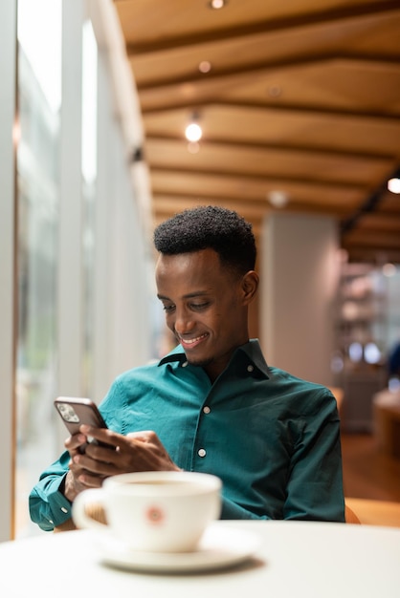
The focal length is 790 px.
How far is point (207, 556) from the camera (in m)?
0.824
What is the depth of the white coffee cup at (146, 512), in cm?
82.8
